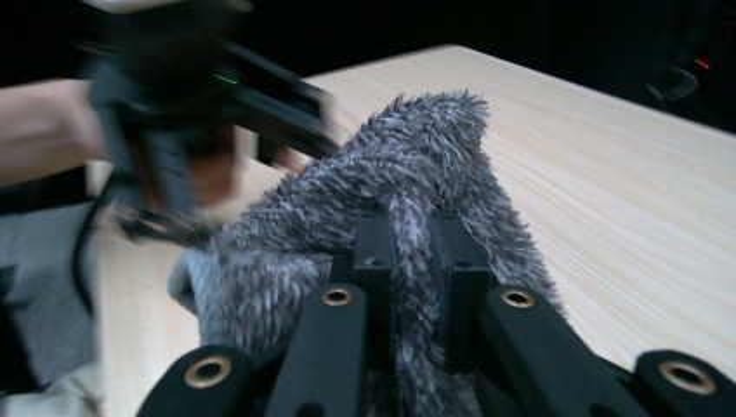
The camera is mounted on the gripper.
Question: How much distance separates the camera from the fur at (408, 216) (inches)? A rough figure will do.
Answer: The camera is 4 inches from the fur at (408, 216).

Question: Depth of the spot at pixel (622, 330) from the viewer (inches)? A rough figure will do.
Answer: Around 9 inches.

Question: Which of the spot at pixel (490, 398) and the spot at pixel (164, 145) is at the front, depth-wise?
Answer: Looks like the spot at pixel (490, 398).

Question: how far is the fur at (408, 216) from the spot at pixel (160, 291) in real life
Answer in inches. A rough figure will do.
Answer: ~9 inches

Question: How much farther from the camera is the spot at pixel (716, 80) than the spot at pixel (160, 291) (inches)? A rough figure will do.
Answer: Close to 46 inches.

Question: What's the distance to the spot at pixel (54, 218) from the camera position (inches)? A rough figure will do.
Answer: Its depth is about 57 inches.

